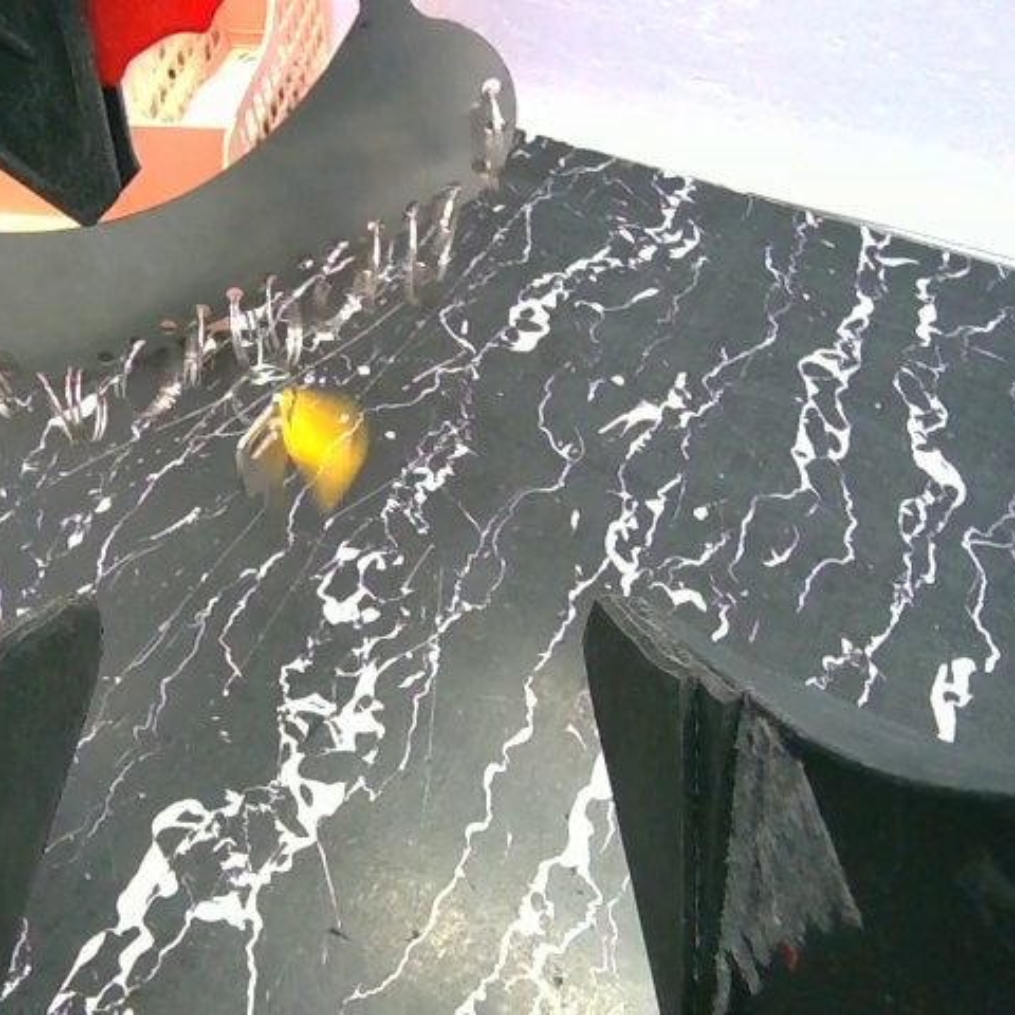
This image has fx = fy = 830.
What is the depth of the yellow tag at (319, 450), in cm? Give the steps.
Physical size ≈ 4.0 cm
Edge pixels: (286, 450), (364, 450)
Size in pixels = 364 − 286 = 78 px
Depth = focal length × physical size ÷ size in pixels = 830 × 4.0 ÷ 78 = 42.6 cm
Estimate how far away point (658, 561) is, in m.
0.377
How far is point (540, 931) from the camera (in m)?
0.292
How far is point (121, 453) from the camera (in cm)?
42.8
